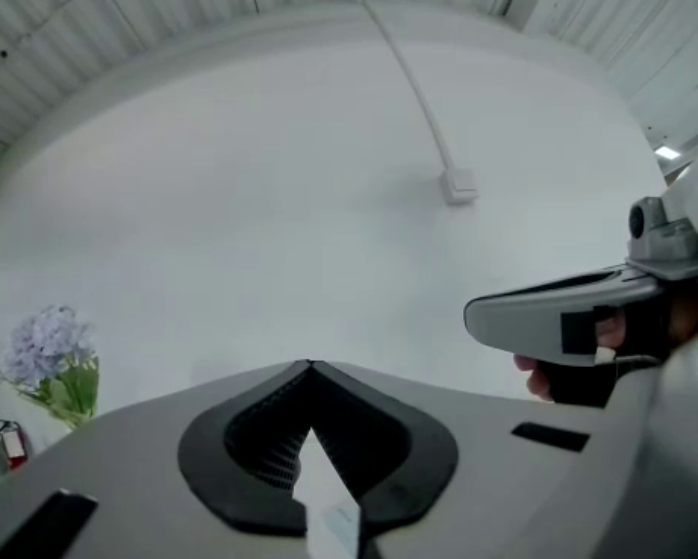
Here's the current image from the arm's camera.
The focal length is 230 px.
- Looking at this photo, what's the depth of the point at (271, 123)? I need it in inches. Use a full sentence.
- The point at (271, 123) is at a depth of 22.7 in.
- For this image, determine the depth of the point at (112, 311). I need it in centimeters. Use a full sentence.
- Relative to the camera, the point at (112, 311) sits at a depth of 49.0 cm.
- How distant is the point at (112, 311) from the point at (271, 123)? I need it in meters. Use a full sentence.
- Measured in 3D, the distance from the point at (271, 123) to the point at (112, 311) is 0.790 m.
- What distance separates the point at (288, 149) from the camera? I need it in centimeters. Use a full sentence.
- From the lens, the point at (288, 149) is about 57.1 cm away.
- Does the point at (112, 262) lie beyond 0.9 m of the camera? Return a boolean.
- false
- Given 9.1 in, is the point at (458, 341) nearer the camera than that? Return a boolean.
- false
